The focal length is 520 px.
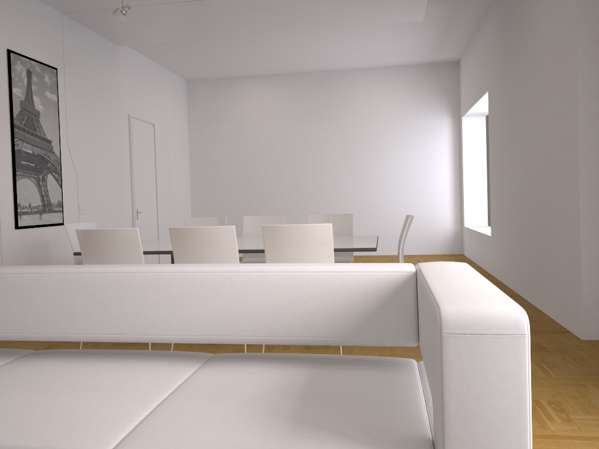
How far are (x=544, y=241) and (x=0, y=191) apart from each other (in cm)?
508

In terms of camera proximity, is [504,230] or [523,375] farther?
[504,230]

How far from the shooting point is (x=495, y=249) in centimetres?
671

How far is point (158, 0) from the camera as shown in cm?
569

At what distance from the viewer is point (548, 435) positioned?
2.32 m

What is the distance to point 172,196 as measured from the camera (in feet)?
30.8

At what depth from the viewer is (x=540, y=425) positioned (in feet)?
7.94

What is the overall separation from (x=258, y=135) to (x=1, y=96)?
214 inches

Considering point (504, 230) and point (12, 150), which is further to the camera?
point (504, 230)

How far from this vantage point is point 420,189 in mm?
9568

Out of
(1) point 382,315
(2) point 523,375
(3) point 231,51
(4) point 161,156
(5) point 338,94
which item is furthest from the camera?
(5) point 338,94

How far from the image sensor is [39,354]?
6.55ft

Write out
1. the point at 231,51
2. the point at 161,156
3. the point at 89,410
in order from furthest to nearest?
1. the point at 161,156
2. the point at 231,51
3. the point at 89,410

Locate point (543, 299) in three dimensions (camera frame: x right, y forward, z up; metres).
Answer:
(2.21, 4.69, -0.77)

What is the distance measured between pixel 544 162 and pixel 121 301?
13.0ft

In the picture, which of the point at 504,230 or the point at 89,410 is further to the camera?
the point at 504,230

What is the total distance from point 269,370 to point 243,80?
8.94 metres

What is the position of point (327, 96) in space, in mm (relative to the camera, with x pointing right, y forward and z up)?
(535, 9787, 2207)

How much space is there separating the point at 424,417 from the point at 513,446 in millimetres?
314

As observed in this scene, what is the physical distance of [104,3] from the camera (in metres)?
5.75

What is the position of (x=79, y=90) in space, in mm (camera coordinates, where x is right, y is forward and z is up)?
(-2675, 6299, 1491)

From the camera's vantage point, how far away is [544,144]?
4.54 meters

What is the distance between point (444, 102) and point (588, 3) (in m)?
5.79
